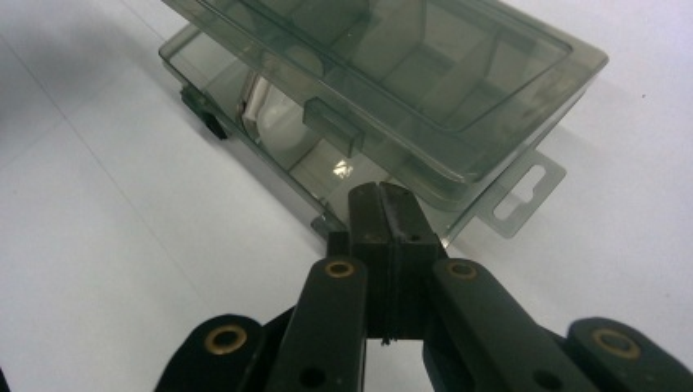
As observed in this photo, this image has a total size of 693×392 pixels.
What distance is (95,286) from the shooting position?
0.208 meters

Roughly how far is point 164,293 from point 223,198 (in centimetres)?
6.2

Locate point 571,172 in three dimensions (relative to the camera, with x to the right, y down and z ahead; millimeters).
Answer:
(120, -12, 188)

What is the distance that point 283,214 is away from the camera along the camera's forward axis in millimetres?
205

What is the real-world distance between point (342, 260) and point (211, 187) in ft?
0.547

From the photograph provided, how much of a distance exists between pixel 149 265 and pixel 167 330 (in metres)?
0.040

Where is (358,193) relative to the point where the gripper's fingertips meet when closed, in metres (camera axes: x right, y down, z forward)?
(-0.005, -0.007, 0.006)

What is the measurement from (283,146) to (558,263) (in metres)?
0.152

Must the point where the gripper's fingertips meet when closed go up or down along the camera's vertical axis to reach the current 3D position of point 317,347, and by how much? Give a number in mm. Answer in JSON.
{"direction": "down", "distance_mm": 16}

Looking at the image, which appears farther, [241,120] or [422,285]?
[241,120]

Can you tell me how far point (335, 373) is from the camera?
4.9 cm

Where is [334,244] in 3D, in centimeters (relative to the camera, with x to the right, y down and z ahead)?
(-0.3, 1.2, 9.0)

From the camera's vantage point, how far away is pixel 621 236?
0.570ft

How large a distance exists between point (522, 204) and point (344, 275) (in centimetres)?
11.0

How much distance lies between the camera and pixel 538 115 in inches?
6.13

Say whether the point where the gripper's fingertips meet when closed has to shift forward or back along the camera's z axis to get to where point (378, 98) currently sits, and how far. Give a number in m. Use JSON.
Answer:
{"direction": "forward", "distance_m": 0.065}

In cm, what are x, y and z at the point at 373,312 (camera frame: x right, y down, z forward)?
(0.6, 2.7, 8.0)

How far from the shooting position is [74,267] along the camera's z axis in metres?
0.215

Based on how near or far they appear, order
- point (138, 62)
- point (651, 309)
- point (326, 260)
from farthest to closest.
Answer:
point (138, 62), point (651, 309), point (326, 260)

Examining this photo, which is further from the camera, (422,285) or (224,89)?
(224,89)

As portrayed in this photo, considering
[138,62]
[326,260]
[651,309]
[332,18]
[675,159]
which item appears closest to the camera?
[326,260]

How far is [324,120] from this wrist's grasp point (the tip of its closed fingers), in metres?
0.084

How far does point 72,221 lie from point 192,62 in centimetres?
12.8

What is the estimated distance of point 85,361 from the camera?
0.633ft

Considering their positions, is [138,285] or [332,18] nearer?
[138,285]

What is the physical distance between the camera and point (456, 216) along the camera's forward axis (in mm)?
146

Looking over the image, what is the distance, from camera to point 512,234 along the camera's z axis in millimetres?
147
